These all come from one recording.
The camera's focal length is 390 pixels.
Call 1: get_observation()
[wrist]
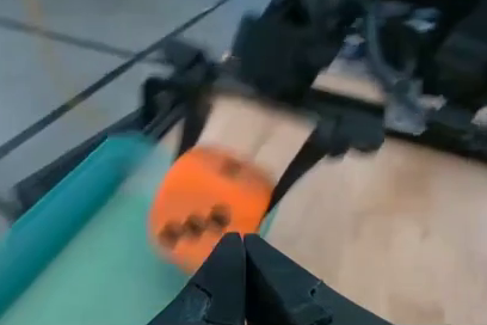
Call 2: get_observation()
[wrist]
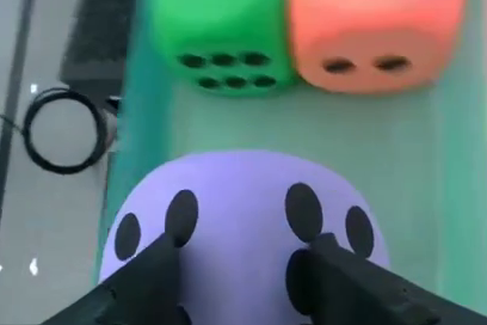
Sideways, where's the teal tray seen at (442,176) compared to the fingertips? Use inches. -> right 4.7 inches
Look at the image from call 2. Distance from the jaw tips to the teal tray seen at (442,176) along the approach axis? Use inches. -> ~4.1 inches
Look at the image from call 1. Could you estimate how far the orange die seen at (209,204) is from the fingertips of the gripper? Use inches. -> ~6.4 inches
